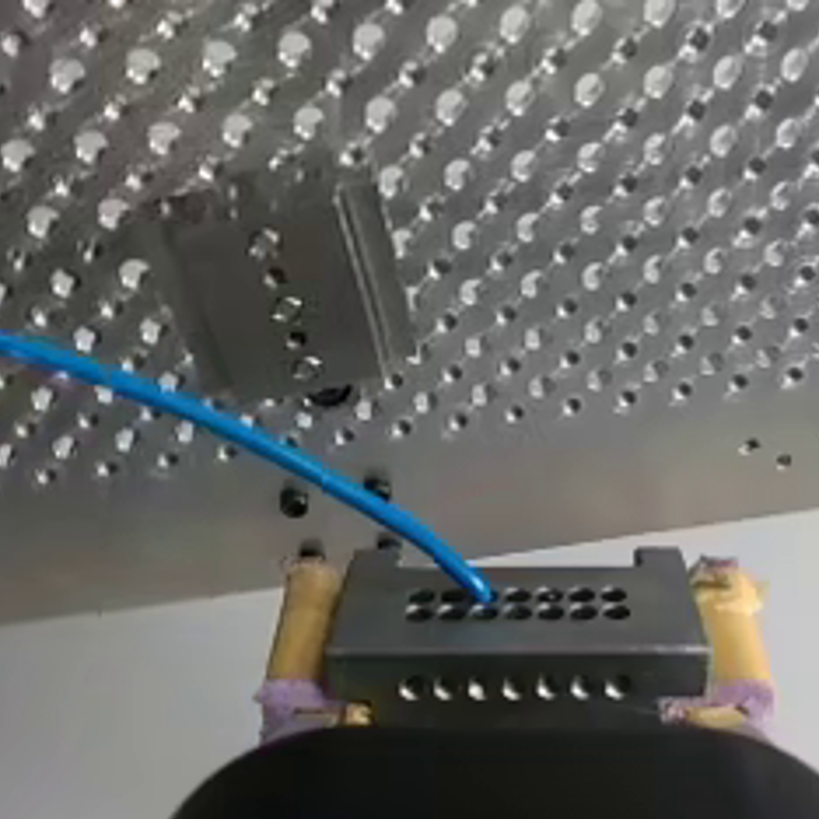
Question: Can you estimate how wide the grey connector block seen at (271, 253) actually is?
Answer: About 43 millimeters

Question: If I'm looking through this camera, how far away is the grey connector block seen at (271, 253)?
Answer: About 197 millimeters

